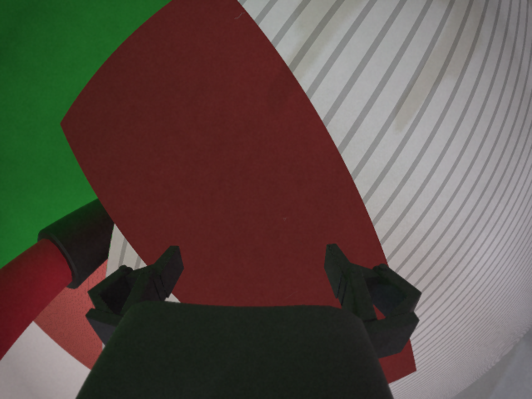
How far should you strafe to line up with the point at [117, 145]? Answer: left by 11.7 cm
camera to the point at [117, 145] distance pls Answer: 15.4 cm
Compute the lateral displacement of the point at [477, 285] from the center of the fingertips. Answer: right by 29.8 cm
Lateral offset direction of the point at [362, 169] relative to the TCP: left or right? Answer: right
